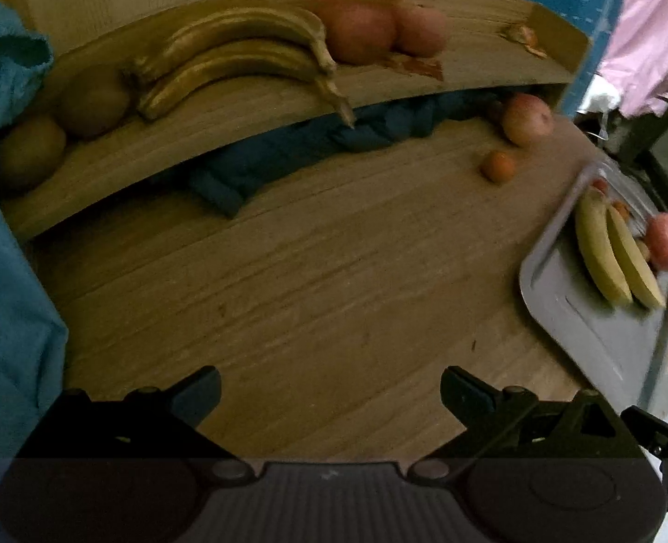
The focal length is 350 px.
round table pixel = no round table in this image
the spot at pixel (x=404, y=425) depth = 0.200 metres
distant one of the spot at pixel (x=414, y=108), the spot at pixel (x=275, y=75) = the spot at pixel (x=414, y=108)
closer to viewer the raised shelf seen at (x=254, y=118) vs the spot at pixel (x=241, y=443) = the spot at pixel (x=241, y=443)
